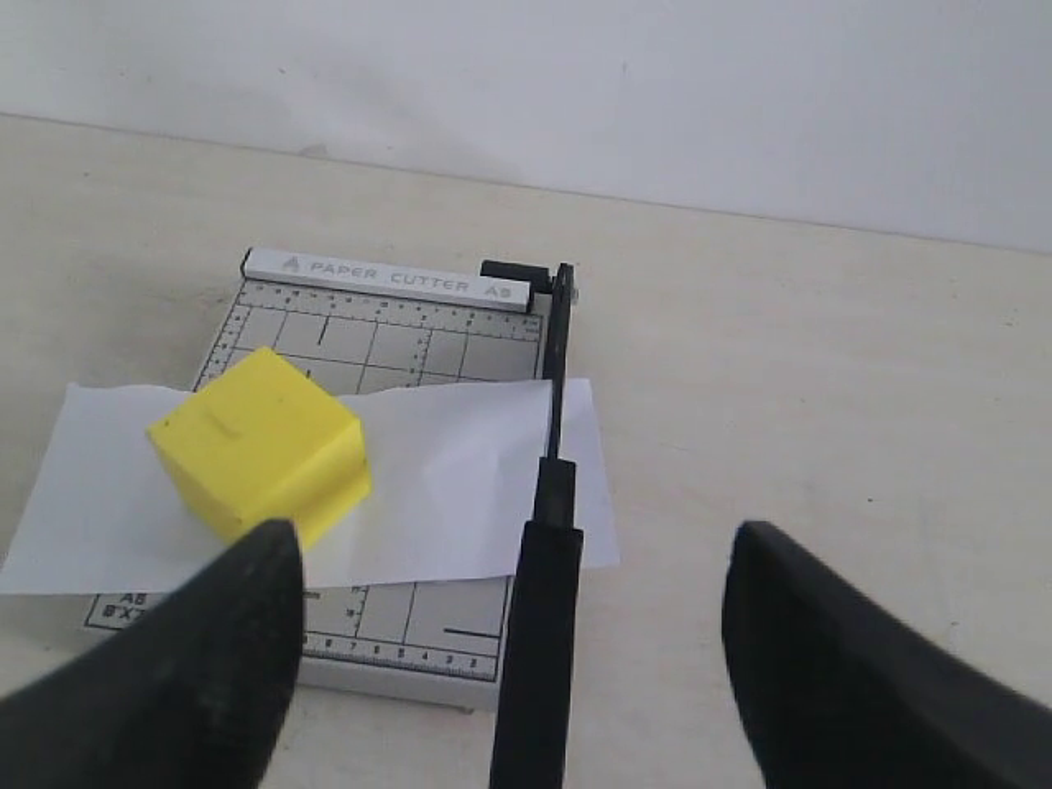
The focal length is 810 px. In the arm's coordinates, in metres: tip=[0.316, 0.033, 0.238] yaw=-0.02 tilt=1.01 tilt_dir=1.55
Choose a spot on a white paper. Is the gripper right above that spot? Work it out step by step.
White paper: at (107, 525)
Spot straight below the gripper: (501, 762)
Error right in the image ≈ -0.175 m
Error up in the image ≈ 0.117 m
Image right, in the arm's axes = (cos(yaw), sin(yaw)) = (cos(-0.02), sin(-0.02)) = (1.000, -0.020)
Image up, in the arm's axes = (-sin(yaw), cos(yaw)) = (0.020, 1.000)
Move = error right * image right + error up * image up = -0.175 * (1.000, -0.020) + 0.117 * (0.020, 1.000) = (-0.173, 0.121) m
New position = tip + move = (0.316, 0.033) + (-0.173, 0.121) = (0.143, 0.154) m
Length of the move = sqrt((-0.173)^2 + 0.121^2) = 0.211 m
Lined up (within 0.02 m)? 0.211 >= 0.02, so no
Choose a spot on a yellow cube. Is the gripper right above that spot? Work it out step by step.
Yellow cube: at (260, 444)
Spot straight below the gripper: (501, 762)
Error right in the image ≈ -0.098 m
Error up in the image ≈ 0.124 m
Image right, in the arm's axes = (cos(yaw), sin(yaw)) = (cos(-0.02), sin(-0.02)) = (1.000, -0.020)
Image up, in the arm's axes = (-sin(yaw), cos(yaw)) = (0.020, 1.000)
Move = error right * image right + error up * image up = -0.098 * (1.000, -0.020) + 0.124 * (0.020, 1.000) = (-0.096, 0.126) m
New position = tip + move = (0.316, 0.033) + (-0.096, 0.126) = (0.220, 0.159) m
Length of the move = sqrt((-0.096)^2 + 0.126^2) = 0.158 m
Lined up (within 0.02 m)? 0.158 >= 0.02, so no
